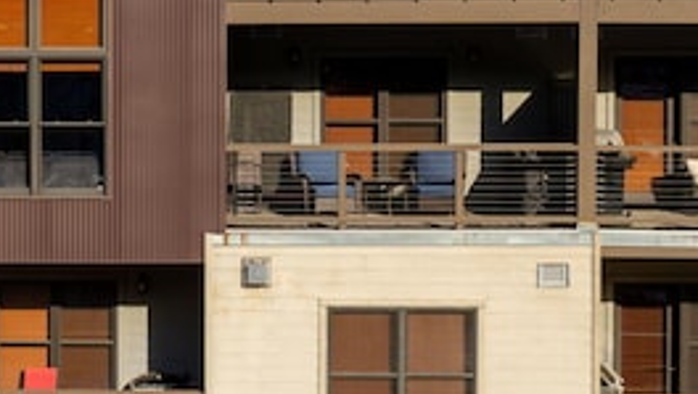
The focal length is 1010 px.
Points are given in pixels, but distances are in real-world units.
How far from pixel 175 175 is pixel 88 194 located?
1043mm

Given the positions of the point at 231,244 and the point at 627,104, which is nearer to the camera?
the point at 231,244

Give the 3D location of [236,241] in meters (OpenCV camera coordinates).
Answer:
(-1.31, 0.52, 11.75)

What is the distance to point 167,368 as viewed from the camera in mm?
13732

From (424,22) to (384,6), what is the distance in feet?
1.61

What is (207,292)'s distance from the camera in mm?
11737

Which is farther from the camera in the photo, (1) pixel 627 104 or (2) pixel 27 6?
(1) pixel 627 104

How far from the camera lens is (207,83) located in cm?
1141

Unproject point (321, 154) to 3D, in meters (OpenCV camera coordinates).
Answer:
(-0.38, -0.56, 13.43)

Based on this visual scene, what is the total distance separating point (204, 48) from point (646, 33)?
6.42 metres

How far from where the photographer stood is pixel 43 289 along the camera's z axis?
527 inches

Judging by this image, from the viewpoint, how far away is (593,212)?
1241 centimetres

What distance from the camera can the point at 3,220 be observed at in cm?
1133

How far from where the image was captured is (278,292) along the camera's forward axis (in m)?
11.9

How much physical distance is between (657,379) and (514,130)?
12.3ft

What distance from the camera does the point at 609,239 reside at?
1260 centimetres

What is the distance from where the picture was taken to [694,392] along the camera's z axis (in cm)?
1459

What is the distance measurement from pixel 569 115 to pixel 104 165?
6.34 m

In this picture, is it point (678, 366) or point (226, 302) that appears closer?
point (226, 302)

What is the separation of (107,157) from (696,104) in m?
8.24

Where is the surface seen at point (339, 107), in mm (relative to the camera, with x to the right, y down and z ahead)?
(-148, -1259, 14236)
